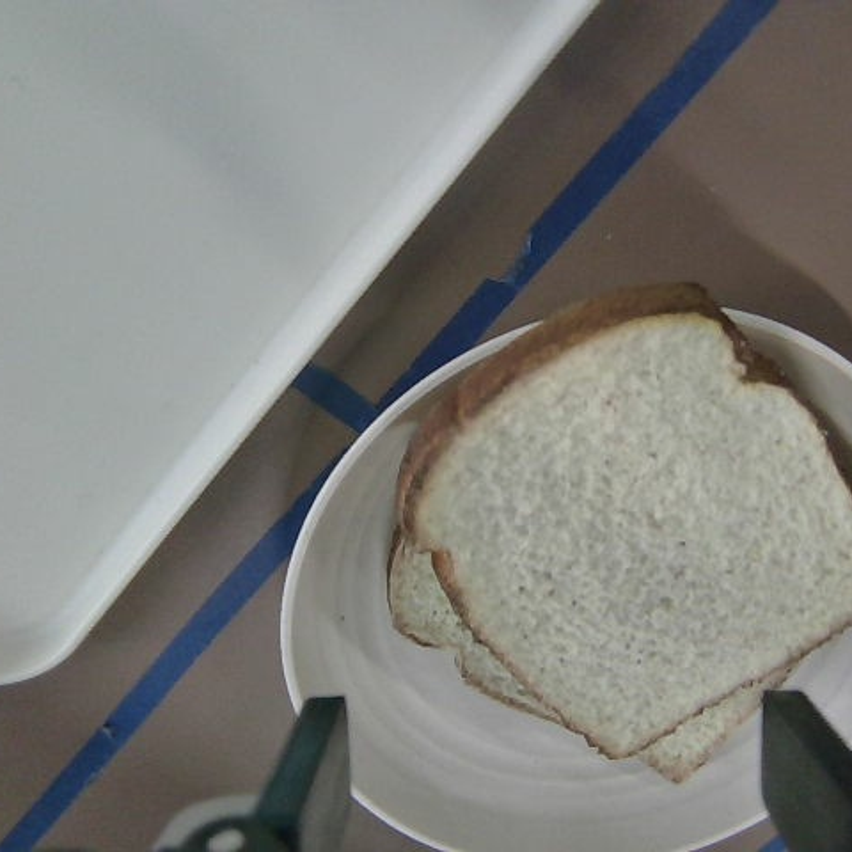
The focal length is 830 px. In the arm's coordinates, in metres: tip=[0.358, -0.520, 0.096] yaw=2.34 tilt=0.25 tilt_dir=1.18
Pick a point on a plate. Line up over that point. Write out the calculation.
Plate: at (460, 771)
Where the gripper would land: (516, 588)
Gap right in the picture ≈ -0.014 m
Gap up in the picture ≈ -0.092 m
Picture right, in the arm's axes = (cos(yaw), sin(yaw)) = (cos(2.34), sin(2.34)) = (-0.696, 0.718)
Picture up, in the arm's axes = (-sin(yaw), cos(yaw)) = (-0.718, -0.696)
Move = gap right * picture right + gap up * picture up = -0.014 * (-0.696, 0.718) + (-0.092) * (-0.718, -0.696) = (0.076, 0.054) m
Goal = tip + move = (0.358, -0.520) + (0.076, 0.054) = (0.434, -0.466) m
Length of the move = sqrt(0.076^2 + 0.054^2) = 0.093 m
Lined up to begin with (within 0.02 m)? 0.093 >= 0.02, so no
